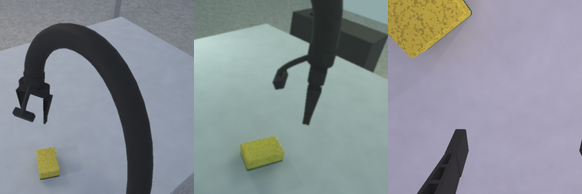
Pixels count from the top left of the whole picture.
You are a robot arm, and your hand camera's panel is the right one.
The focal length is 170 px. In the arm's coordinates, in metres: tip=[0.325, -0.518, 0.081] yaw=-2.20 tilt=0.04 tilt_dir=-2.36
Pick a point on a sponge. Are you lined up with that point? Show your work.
Sponge: pixel (414, 11)
Going straight down, the gripper lands at: (514, 82)
Error right in the image ≈ -0.081 m
Error up in the image ≈ 0.076 m
Image right, in the arm's axes = (cos(yaw), sin(yaw)) = (cos(-2.20), sin(-2.20)) = (-0.589, -0.808)
Image up, in the arm's axes = (-sin(yaw), cos(yaw)) = (0.808, -0.589)
Move = error right × image right + error up × image up = -0.081 × (-0.589, -0.808) + 0.076 × (0.808, -0.589) = (0.109, 0.021) m
Goal = tip + move = (0.325, -0.518) + (0.109, 0.021) = (0.434, -0.497) m
Distance to move = √(0.109² + 0.021²) = 0.111 m
Lined up (within 0.02 m)? 0.111 ≥ 0.02, so no
